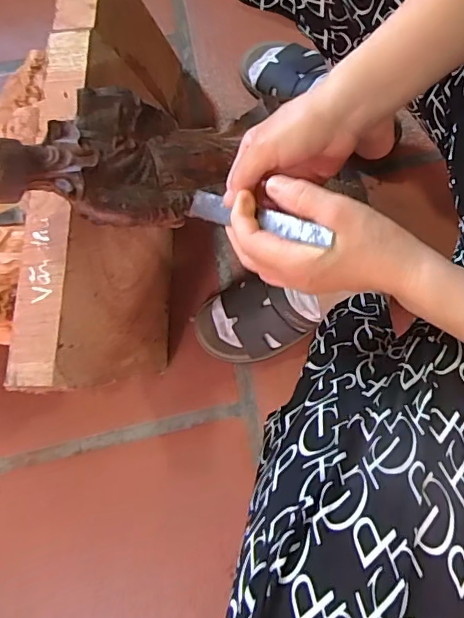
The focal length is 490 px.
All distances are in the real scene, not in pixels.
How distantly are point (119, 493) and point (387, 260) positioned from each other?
475mm

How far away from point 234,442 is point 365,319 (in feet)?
0.859

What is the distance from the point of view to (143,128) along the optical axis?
416 mm

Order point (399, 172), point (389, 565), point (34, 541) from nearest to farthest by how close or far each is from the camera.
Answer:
point (389, 565) → point (399, 172) → point (34, 541)

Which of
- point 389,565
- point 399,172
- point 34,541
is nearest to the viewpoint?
point 389,565

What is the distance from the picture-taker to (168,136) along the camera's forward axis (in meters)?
0.428

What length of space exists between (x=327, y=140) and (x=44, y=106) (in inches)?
10.45

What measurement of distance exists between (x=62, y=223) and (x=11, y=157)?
0.276 feet

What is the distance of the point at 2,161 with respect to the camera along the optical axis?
34.9 centimetres

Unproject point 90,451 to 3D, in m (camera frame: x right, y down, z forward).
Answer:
(-0.150, 0.151, 0.661)

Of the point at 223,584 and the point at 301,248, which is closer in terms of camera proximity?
the point at 301,248

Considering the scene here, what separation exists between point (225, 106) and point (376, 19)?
1.070 feet

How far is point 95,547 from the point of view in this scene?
2.164 ft

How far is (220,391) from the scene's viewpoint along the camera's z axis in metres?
0.636

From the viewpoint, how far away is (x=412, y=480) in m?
0.308

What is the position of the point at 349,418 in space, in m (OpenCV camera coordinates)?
(0.090, 0.075, 0.368)

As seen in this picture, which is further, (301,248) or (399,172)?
(399,172)

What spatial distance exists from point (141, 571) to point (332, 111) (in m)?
0.556

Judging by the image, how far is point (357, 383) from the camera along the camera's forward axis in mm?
397

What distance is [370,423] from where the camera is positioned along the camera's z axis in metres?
0.355

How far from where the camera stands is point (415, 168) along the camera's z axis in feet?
1.950

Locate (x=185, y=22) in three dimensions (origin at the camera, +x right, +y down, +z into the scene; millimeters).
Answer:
(-67, -423, 669)
